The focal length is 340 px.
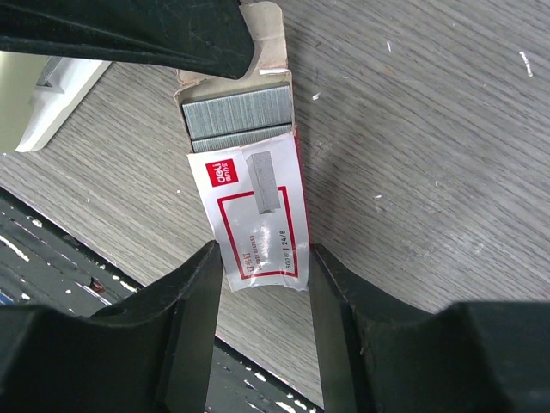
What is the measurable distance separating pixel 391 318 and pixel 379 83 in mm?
100

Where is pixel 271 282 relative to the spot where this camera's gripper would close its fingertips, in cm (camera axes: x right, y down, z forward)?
(0.3, 1.4, -0.2)

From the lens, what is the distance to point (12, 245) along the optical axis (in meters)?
0.20

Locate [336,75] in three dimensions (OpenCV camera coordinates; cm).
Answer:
(2.7, -5.5, 13.7)

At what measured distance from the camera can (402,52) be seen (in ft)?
0.42

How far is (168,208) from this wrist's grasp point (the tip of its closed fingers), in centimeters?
5.5

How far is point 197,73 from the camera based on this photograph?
0.11 metres

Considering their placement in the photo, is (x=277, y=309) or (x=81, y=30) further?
(x=277, y=309)

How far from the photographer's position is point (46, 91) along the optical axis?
5.91 inches

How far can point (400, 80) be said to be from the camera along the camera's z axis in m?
0.13

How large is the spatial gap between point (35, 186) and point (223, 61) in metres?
0.14

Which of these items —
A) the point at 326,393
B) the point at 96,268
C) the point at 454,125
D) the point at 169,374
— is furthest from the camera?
the point at 96,268

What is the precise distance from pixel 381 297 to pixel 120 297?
0.15 m

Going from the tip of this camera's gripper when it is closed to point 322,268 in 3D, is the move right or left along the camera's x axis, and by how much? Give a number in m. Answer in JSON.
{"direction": "right", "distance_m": 0.020}

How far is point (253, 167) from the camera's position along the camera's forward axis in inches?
4.91

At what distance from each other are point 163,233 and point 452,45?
0.493ft

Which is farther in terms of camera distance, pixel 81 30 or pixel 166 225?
pixel 166 225

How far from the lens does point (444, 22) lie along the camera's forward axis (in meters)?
0.12

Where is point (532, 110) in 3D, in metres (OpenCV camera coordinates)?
(0.098, -0.037, 0.124)

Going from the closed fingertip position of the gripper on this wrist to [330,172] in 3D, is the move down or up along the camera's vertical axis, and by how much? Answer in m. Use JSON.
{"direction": "up", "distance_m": 0.034}

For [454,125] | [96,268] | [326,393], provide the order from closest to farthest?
[326,393], [454,125], [96,268]

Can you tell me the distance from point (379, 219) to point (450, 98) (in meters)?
0.06

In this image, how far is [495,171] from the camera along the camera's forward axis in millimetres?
132

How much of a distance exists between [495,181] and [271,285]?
0.10 metres

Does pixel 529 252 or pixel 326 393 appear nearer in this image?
pixel 326 393

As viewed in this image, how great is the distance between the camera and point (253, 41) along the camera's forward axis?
108 mm

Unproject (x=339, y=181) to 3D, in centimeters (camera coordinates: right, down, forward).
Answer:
(3.0, -1.3, 14.6)
